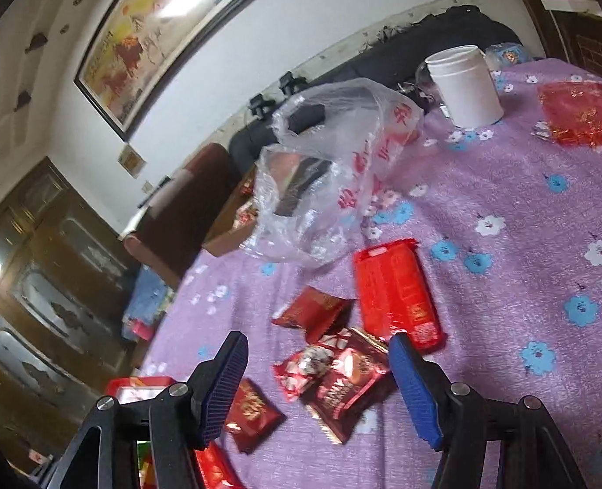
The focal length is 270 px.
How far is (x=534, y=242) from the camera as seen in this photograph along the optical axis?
145mm

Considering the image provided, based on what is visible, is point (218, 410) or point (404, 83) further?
point (404, 83)

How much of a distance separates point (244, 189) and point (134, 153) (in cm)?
217.9

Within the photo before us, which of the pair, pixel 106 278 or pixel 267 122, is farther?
pixel 106 278

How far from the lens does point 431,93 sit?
409 millimetres

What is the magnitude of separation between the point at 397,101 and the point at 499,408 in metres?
0.305

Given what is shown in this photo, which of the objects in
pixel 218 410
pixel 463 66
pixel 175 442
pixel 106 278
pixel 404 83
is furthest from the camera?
pixel 106 278

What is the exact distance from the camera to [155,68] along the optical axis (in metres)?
1.472

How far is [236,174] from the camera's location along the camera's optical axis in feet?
5.571

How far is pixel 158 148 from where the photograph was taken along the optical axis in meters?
2.010

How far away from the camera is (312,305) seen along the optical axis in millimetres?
225

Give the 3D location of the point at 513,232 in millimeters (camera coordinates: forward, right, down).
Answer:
(163, 166, -13)

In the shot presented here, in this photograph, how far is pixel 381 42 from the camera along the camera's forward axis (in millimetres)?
1112

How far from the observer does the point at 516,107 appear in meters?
0.248

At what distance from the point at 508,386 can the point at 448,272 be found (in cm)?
10.0

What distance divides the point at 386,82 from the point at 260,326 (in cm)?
131.8

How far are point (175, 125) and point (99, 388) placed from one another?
2806mm

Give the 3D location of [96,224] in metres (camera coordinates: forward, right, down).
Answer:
(2.677, -2.582, -0.309)

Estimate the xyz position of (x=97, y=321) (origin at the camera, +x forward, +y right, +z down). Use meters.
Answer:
(2.357, -2.367, 0.816)

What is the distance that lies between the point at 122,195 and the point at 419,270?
10.475ft

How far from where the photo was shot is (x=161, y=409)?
6.1 cm

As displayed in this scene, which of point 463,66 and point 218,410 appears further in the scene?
point 463,66

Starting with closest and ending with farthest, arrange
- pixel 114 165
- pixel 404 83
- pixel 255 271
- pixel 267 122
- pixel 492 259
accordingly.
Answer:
1. pixel 492 259
2. pixel 255 271
3. pixel 404 83
4. pixel 267 122
5. pixel 114 165
